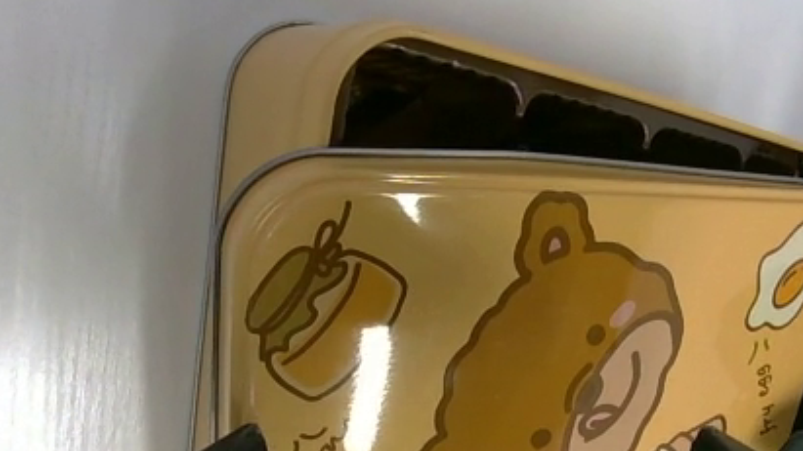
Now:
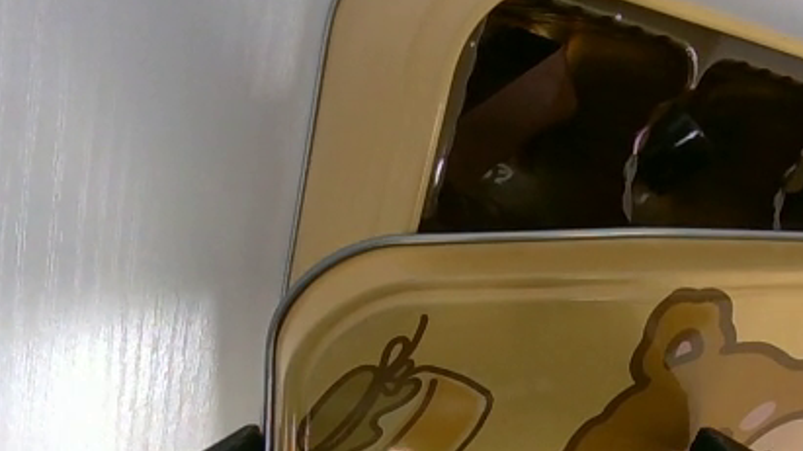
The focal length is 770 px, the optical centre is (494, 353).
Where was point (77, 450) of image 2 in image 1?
out of view
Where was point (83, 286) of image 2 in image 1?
[22, 322]
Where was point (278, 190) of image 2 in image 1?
[192, 231]
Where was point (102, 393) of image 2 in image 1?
[41, 422]
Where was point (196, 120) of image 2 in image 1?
[119, 173]
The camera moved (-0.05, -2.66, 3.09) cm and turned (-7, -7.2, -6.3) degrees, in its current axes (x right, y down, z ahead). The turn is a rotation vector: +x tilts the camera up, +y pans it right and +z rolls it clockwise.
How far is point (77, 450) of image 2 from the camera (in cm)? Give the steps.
In image 1: out of view, so can't triangulate
Depth by eye ≈ 17.4 cm
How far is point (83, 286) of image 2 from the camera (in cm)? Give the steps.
In image 1: (22, 322)
Lens distortion: small
Corrected for the turn = (22, 322) rotated by (7, 7.2, 6.3) degrees = (151, 188)
Disparity in y = 188 - 286 = -98 px
Pixels from centre = 188 - 353 = -165 px
Depth = (focal length · move down - pixels from centre · move ahead) / disparity = (770 · (-2.66) - (-165) · 3.09) / (-98) = (-2048.2 - (-509.85)) / (-98) = -1538.35 / (-98) = 15.7 cm
